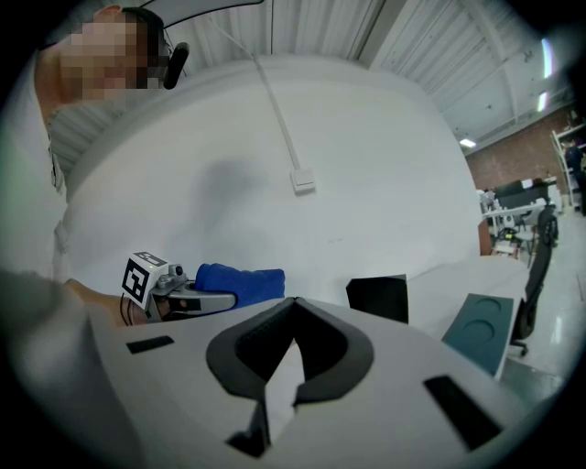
1. Depth-wise, the spot at 216,174 or the spot at 201,297: which comes first?
spot at 201,297
2. Report the depth value at the spot at 378,139. Answer in m. Number only.
0.618
3. How far away does the spot at 348,255 sit from the point where this was shot? Answer in m. Number only.
0.545
